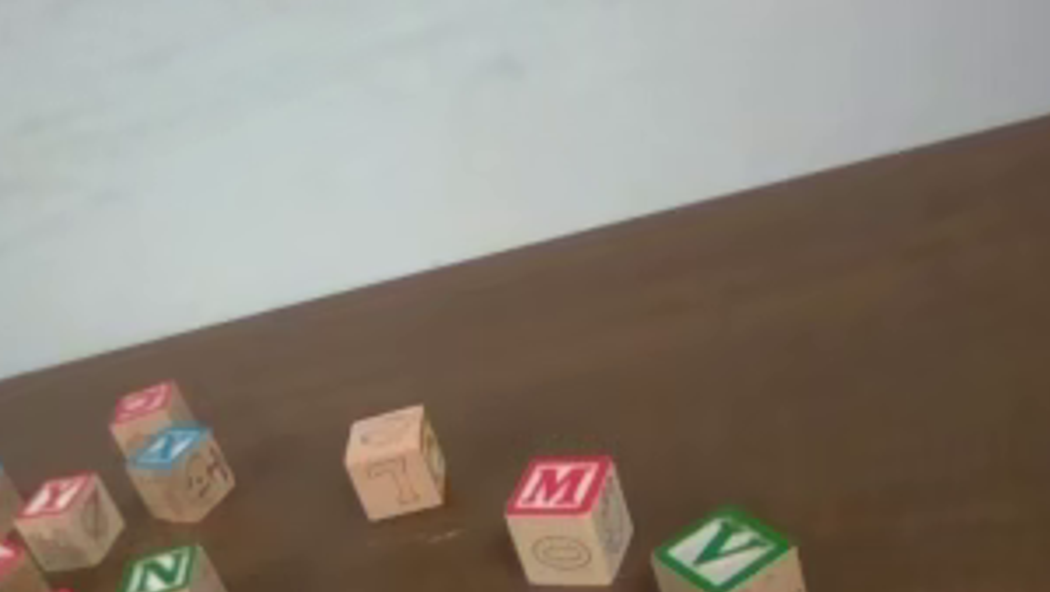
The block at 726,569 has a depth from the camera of 0.31 meters.
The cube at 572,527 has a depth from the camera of 0.36 meters.
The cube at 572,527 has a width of 0.04 meters.
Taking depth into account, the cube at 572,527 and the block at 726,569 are 0.06 meters apart.
